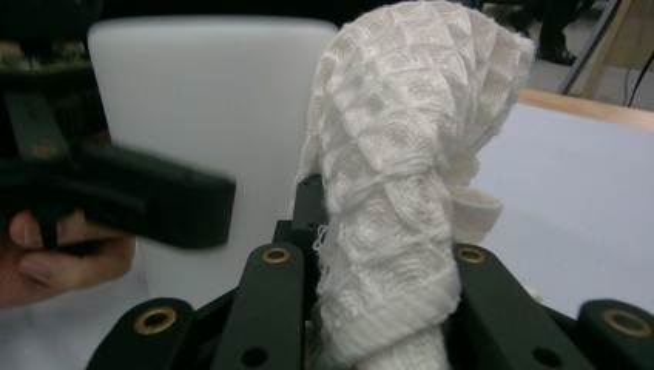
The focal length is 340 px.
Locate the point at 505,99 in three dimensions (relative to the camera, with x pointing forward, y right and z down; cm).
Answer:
(8.7, 4.7, -2.2)

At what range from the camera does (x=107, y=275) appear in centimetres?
16.6

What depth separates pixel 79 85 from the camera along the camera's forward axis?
130 mm

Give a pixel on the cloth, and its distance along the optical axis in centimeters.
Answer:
[400, 154], 6.4 centimeters

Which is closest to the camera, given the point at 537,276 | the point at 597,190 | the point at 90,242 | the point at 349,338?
the point at 349,338

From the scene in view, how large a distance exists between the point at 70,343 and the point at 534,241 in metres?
0.301

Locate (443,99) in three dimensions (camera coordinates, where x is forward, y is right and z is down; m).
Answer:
(0.068, 0.024, -0.017)

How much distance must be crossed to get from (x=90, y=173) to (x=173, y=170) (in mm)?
21

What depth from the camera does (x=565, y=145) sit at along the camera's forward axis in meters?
0.308

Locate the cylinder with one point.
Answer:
[209,99]

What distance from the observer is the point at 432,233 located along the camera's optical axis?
6.0 centimetres

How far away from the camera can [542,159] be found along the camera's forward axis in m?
0.295

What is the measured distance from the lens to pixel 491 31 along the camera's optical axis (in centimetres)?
8.1

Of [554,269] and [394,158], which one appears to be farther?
[554,269]

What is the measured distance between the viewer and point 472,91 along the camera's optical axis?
0.077 m

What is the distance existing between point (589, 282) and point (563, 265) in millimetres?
15

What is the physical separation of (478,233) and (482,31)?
0.215 ft

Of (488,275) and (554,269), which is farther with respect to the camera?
(554,269)

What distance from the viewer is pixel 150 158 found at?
0.091 meters
